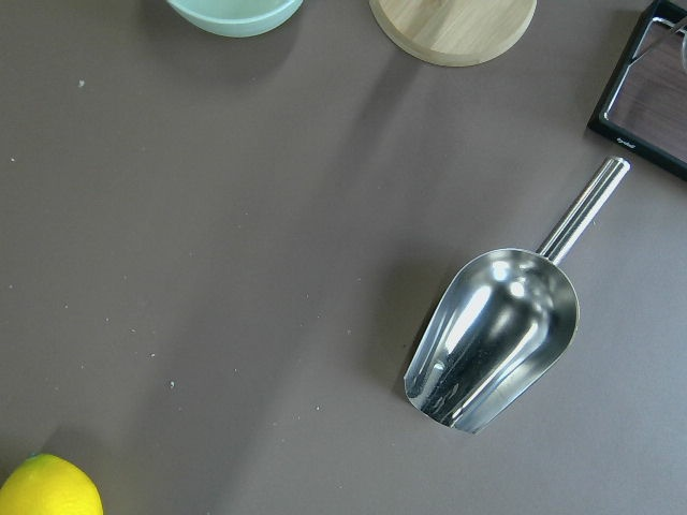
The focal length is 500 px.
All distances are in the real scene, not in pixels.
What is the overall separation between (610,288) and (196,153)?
35.8cm

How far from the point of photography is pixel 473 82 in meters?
0.428

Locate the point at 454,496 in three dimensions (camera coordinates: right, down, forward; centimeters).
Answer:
(8.5, 18.6, 38.3)

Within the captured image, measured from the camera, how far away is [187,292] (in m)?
0.392

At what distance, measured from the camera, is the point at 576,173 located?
0.422m

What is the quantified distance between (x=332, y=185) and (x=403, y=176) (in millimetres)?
60

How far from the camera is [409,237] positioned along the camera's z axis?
0.407 metres

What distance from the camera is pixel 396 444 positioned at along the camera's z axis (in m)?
0.386

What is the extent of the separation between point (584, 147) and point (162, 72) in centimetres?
36.3

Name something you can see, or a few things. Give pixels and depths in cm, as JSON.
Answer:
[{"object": "shiny steel scoop", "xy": [494, 338], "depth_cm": 38.4}]

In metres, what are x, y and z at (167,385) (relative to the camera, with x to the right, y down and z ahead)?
(-0.136, 0.100, 0.382)

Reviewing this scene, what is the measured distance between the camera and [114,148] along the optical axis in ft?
1.325

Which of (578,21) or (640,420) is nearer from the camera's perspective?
(640,420)

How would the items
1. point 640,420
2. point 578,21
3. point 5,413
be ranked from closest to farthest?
point 5,413 < point 640,420 < point 578,21

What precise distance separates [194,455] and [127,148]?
0.249 m

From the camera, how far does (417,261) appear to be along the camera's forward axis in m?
0.405

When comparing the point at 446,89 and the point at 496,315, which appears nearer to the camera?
the point at 496,315

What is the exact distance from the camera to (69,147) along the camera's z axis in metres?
0.402
